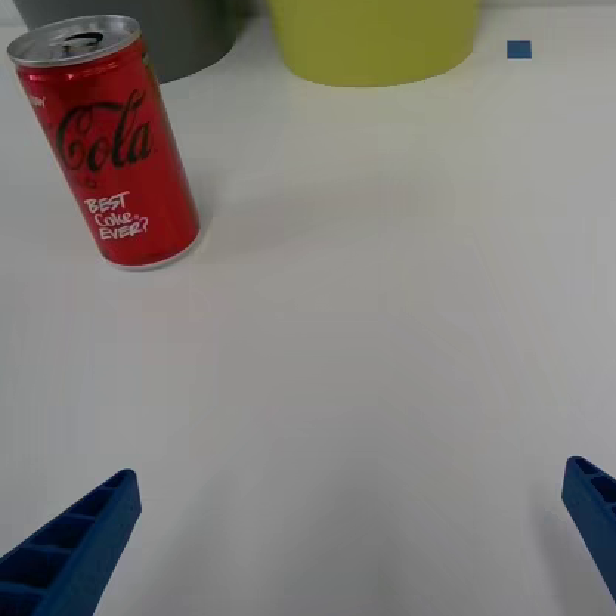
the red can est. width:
1.9 in.
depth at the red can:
8.8 in.
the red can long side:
4.3 in.
